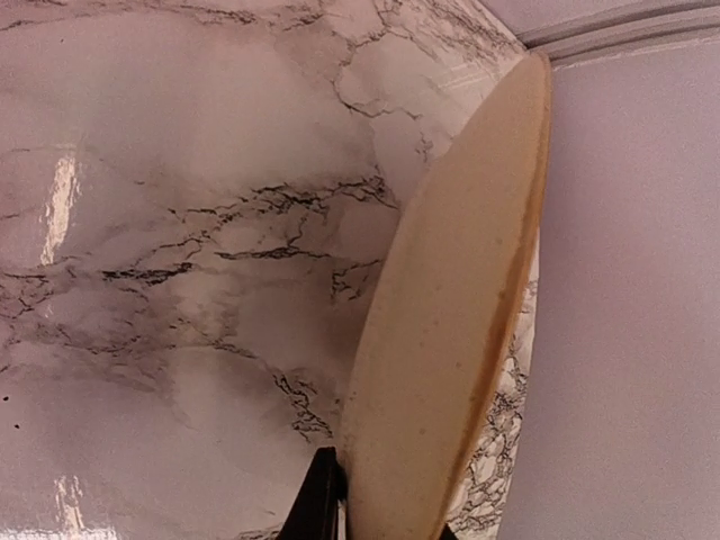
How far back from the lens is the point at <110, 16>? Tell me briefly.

9.8 centimetres or so.

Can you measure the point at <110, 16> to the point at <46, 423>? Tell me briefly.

It comes to 13.9 centimetres.

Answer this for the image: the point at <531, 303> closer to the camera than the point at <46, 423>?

no

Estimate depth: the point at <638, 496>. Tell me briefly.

About 21.7 centimetres from the camera.

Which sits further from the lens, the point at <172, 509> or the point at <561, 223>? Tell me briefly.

The point at <561, 223>.

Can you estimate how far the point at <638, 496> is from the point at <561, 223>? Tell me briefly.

They're about 24.7 centimetres apart.

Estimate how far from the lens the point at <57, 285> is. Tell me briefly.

Roughly 9.6 centimetres.

